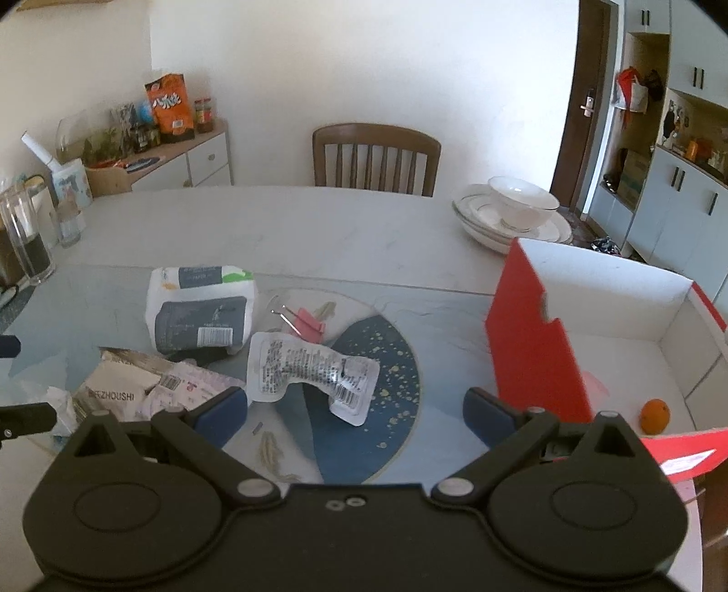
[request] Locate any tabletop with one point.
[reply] (319, 228)
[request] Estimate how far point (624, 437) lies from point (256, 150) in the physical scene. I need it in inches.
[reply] About 54.9 in
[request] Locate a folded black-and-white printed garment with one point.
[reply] Not found
